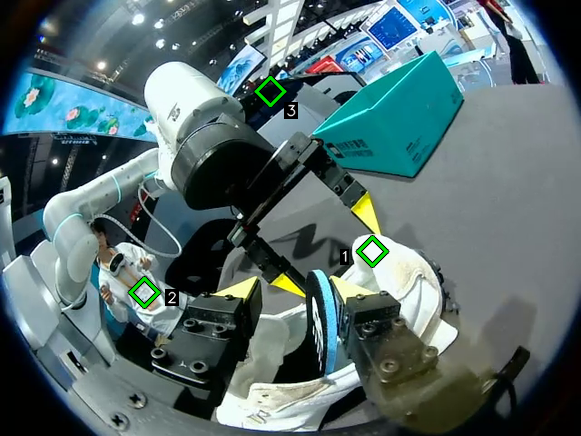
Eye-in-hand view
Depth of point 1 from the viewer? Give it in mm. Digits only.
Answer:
105
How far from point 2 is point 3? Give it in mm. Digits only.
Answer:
2624
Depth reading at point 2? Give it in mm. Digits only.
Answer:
867
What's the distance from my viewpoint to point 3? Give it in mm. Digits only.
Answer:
2262
